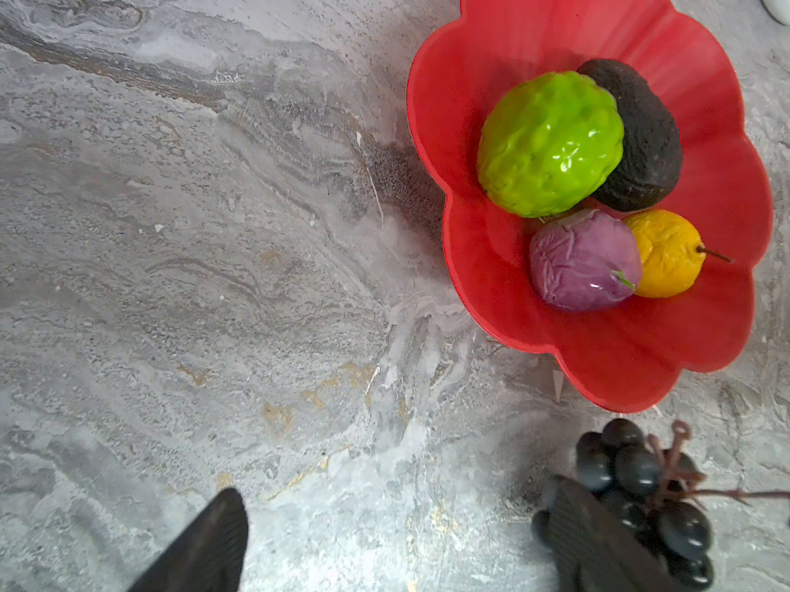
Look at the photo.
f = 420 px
(1) Which direction, right or left, would you tug the purple ball at (585, 249) to get it nearer the middle of the image?
Solution: left
(2) If the image were displayed upside down on a monitor, which of the purple ball at (585, 249) or the bumpy green ball at (548, 154) would a viewer see further up the screen?
Solution: the purple ball
(3) Scanning the photo from its left edge to its right, does the centre come before or after the purple ball at (585, 249)?
Solution: before
(4) If pixels are streamed from the bottom row upward, does the purple ball at (585, 249) arrive after the bumpy green ball at (548, 154)?
Solution: no
